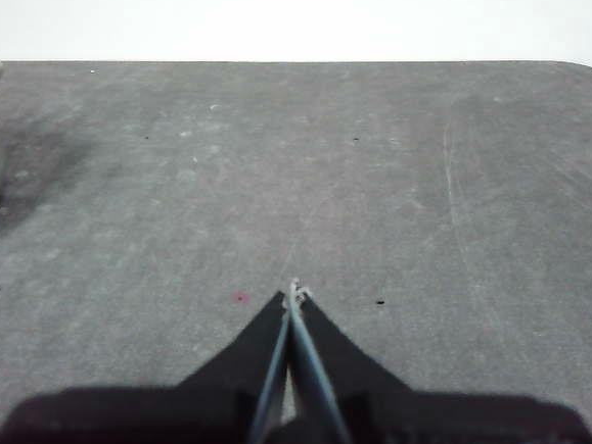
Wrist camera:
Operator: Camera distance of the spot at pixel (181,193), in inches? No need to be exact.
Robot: 16 in
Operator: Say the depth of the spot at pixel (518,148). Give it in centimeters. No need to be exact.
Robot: 47 cm
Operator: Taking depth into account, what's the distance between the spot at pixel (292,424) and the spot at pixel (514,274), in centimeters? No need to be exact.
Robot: 26 cm
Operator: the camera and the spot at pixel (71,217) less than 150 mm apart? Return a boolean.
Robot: false
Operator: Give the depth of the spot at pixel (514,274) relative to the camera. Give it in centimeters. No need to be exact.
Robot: 31 cm
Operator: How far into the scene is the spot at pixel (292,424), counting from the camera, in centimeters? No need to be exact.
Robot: 9 cm
